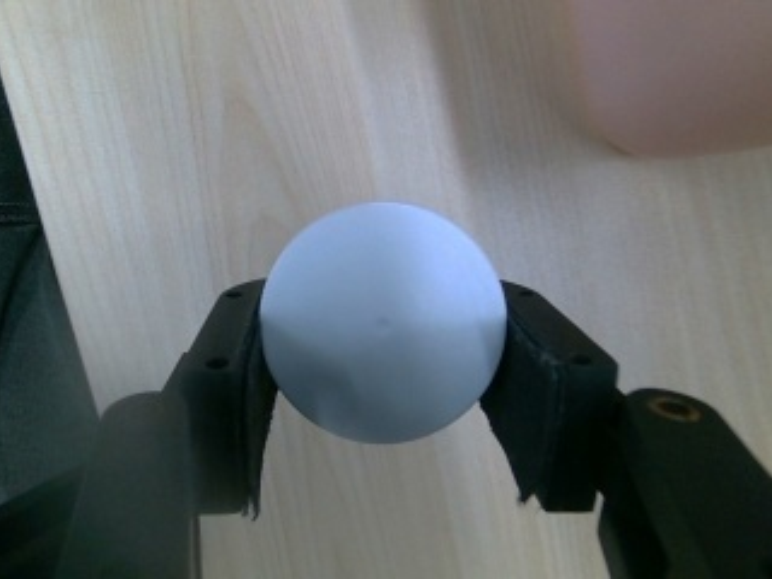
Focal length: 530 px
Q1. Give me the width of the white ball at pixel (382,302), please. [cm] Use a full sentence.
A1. The white ball at pixel (382,302) has a width of 3.9 cm.

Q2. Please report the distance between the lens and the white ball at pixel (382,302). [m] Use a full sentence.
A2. Measured from the camera, the white ball at pixel (382,302) is 0.082 m away.

